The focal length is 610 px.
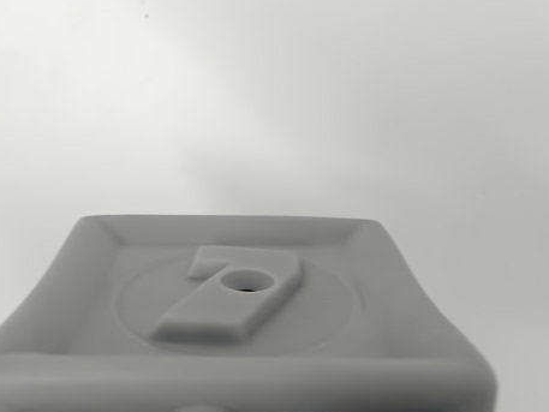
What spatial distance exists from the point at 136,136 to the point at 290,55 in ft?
0.162

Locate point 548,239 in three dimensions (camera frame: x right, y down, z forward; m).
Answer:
(0.082, 0.010, 0.187)

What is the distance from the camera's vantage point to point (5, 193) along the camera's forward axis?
17.7cm

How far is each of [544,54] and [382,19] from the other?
0.151ft

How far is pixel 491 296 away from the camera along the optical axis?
0.625 feet

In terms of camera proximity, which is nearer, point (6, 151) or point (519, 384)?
point (6, 151)

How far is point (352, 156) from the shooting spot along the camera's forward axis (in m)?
0.179

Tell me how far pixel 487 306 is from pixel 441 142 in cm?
5.4

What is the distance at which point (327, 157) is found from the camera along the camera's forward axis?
17.9 centimetres

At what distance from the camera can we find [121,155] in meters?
0.176

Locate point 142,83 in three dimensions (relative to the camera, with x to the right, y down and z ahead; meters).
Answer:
(-0.037, -0.035, 0.172)

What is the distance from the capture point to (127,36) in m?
0.169

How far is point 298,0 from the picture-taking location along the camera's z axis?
169 mm

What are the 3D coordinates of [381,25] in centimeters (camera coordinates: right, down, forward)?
(2.9, -4.9, 17.1)

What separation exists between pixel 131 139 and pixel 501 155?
0.107m

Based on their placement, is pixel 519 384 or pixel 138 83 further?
pixel 519 384

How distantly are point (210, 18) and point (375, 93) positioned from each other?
0.050 metres

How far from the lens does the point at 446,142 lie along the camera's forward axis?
17.9cm

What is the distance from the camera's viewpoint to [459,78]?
17.5 centimetres

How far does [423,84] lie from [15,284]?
0.135 meters
